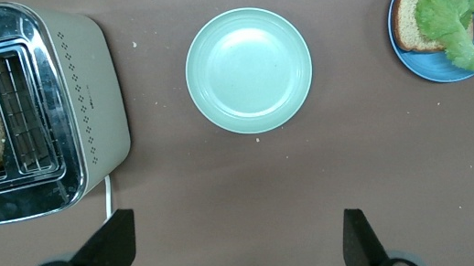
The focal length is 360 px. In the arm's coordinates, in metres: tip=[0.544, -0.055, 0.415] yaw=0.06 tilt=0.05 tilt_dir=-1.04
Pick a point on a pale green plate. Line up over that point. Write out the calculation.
Pale green plate: at (249, 70)
Where the gripper would land: (251, 87)
Error right in the image ≈ -0.002 m
Error up in the image ≈ 0.027 m
Image right, in the arm's axes = (cos(yaw), sin(yaw)) = (cos(0.06), sin(0.06)) = (0.998, 0.060)
Image up, in the arm's axes = (-sin(yaw), cos(yaw)) = (-0.060, 0.998)
Move = error right × image right + error up × image up = -0.002 × (0.998, 0.060) + 0.027 × (-0.060, 0.998) = (-0.004, 0.027) m
New position = tip + move = (0.544, -0.055) + (-0.004, 0.027) = (0.540, -0.028) m
Length of the move = √((-0.004)² + 0.027²) = 0.027 m
Lined up to begin with (within 0.02 m)? 0.027 ≥ 0.02, so no
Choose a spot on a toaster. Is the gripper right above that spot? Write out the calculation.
Toaster: at (90, 106)
Where the gripper would land: (251, 87)
Error right in the image ≈ -0.203 m
Error up in the image ≈ -0.002 m
Image right, in the arm's axes = (cos(yaw), sin(yaw)) = (cos(0.06), sin(0.06)) = (0.998, 0.060)
Image up, in the arm's axes = (-sin(yaw), cos(yaw)) = (-0.060, 0.998)
Move = error right × image right + error up × image up = -0.203 × (0.998, 0.060) + (-0.002) × (-0.060, 0.998) = (-0.202, -0.014) m
New position = tip + move = (0.544, -0.055) + (-0.202, -0.014) = (0.342, -0.069) m
Length of the move = √((-0.202)² + (-0.014)²) = 0.202 m
Lined up (within 0.02 m)? 0.202 ≥ 0.02, so no
